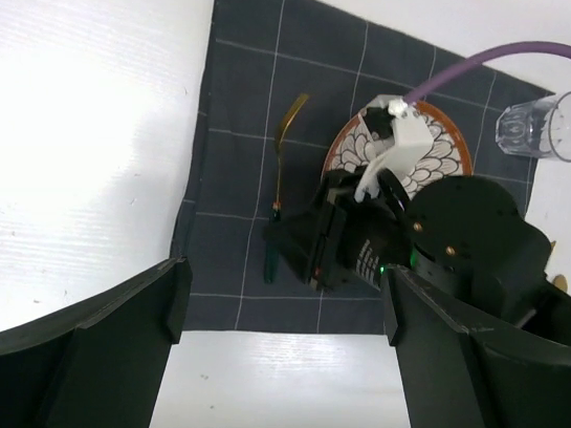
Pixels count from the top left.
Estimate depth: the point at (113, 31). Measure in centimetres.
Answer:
38.5 centimetres.
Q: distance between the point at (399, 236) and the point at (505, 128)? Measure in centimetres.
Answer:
34.7 centimetres.
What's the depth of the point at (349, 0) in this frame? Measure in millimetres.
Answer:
455 millimetres.
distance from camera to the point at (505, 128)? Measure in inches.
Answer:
21.1 inches.
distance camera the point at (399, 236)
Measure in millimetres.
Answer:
291 millimetres.
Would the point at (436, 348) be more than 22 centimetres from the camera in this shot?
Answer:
No.
